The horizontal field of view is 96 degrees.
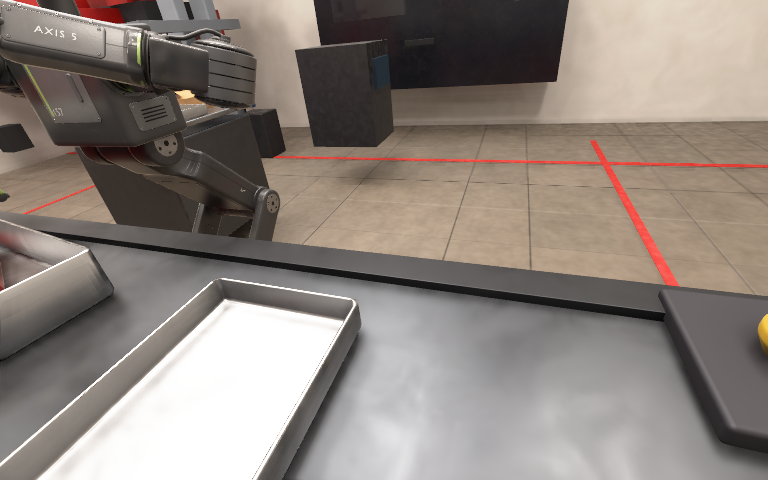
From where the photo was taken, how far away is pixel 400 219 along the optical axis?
7.796ft

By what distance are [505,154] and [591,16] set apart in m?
1.686

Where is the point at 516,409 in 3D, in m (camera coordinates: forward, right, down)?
(0.238, 0.091, 0.116)

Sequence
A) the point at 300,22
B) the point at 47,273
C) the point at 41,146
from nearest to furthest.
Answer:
1. the point at 47,273
2. the point at 300,22
3. the point at 41,146

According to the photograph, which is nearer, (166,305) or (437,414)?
(437,414)

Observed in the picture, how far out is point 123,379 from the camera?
27.1 centimetres

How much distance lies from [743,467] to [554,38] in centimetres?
372.3

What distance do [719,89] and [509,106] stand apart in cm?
195.3

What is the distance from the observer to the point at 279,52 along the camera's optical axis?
465.0 cm

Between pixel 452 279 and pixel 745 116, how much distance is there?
4.898m

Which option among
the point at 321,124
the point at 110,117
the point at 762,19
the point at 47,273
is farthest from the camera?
the point at 762,19

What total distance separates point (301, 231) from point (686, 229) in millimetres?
2303

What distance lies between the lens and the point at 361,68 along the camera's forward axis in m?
2.404

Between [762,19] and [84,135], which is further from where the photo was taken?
[762,19]

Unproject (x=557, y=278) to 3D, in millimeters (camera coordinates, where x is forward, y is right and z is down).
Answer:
(334, 167, 37)

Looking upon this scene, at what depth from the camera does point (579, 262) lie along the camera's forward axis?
1796mm

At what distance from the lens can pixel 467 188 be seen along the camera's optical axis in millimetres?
2712

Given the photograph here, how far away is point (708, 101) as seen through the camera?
3.506m

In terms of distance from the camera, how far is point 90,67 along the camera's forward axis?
44.1cm

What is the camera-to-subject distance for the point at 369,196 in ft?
9.032

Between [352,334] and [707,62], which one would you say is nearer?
[352,334]

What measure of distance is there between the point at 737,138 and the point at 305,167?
3.973 meters

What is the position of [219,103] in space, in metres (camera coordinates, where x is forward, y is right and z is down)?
(0.517, -0.245, -0.203)
